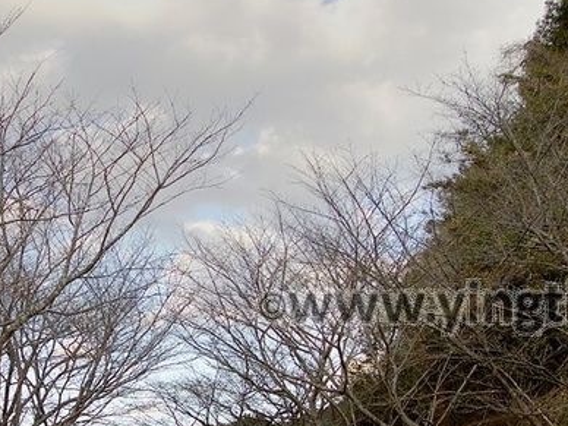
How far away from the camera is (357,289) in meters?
20.3

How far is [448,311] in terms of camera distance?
20193 millimetres

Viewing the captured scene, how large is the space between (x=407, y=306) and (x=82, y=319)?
5982 millimetres

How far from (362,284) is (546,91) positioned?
7200 mm

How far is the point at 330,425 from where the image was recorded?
114 ft

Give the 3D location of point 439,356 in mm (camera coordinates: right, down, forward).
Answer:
(2653, 2491, 19441)

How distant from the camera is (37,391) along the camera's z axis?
22296mm

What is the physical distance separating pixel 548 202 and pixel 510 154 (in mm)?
1948

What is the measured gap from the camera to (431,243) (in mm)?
20364

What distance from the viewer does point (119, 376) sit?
2218cm

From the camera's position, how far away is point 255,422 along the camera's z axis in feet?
129

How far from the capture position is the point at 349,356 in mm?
22935

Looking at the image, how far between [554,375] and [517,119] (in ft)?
15.7

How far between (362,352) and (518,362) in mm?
4505

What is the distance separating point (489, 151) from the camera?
20843 millimetres

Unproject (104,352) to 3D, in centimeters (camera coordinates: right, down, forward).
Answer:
(-339, 264, 2061)

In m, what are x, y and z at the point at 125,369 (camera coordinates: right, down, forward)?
(-3.22, 3.20, 22.17)

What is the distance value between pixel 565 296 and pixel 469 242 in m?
2.39
